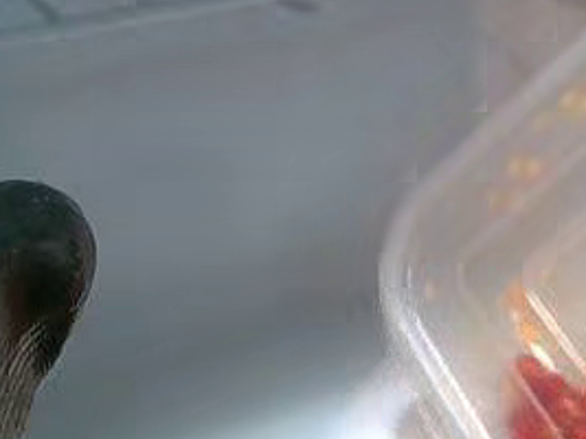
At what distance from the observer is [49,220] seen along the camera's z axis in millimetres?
90

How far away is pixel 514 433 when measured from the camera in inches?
11.75

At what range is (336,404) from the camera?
1.288ft

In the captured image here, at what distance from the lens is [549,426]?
29.3 cm

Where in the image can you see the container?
[584, 279]

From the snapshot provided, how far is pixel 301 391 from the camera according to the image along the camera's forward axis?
400 mm

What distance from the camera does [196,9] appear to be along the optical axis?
292 mm
